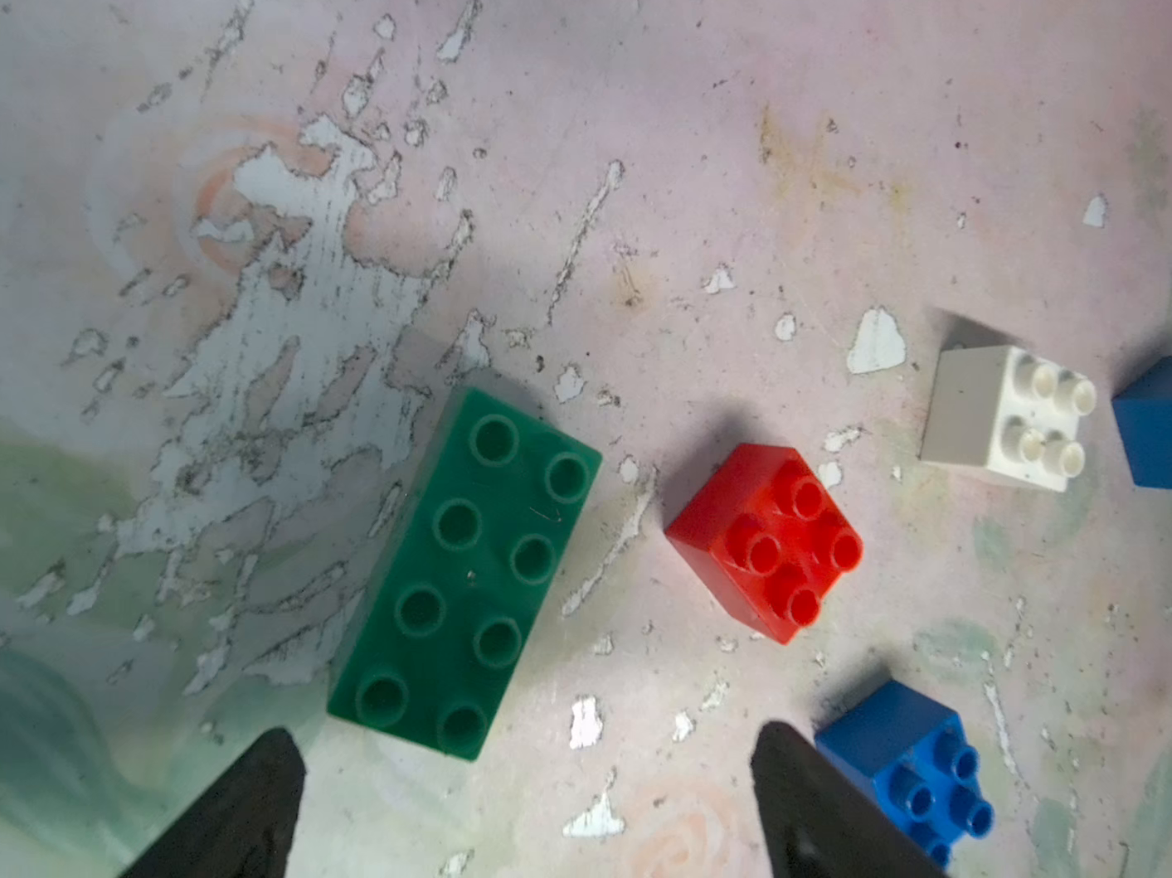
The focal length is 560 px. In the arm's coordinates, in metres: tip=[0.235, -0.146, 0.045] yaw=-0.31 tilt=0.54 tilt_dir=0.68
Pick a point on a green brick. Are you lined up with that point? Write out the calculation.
Green brick: pixel (467, 571)
Where the gripper would land: (502, 688)
Error right in the image ~ -0.007 m
Error up in the image ~ 0.022 m
Image right, in the arm's axes = (cos(yaw), sin(yaw)) = (cos(-0.31), sin(-0.31)) = (0.952, -0.305)
Image up, in the arm's axes = (-sin(yaw), cos(yaw)) = (0.305, 0.952)
Move = error right * image right + error up * image up = -0.007 * (0.952, -0.305) + 0.022 * (0.305, 0.952) = (0.000, 0.023) m
Target = tip + move = (0.235, -0.146) + (0.000, 0.023) = (0.235, -0.123) m
Length of the move = sqrt(0.000**2 + 0.023**2) = 0.023 m
Lined up (within 0.02 m)? 0.023 >= 0.02, so no
